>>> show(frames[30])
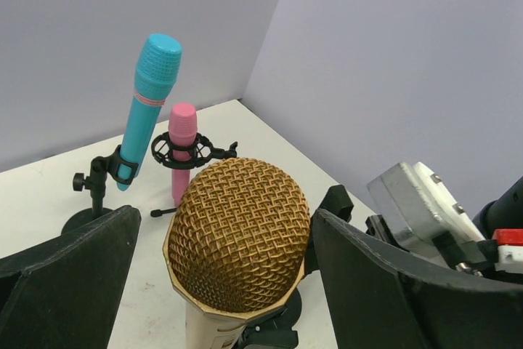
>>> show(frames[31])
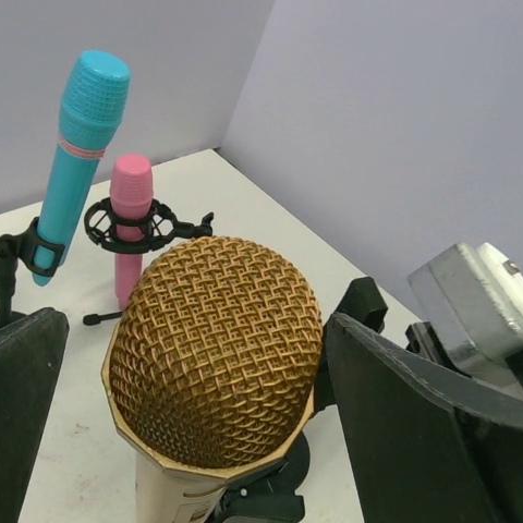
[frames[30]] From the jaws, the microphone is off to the left as seen in the photo.
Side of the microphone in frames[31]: left.
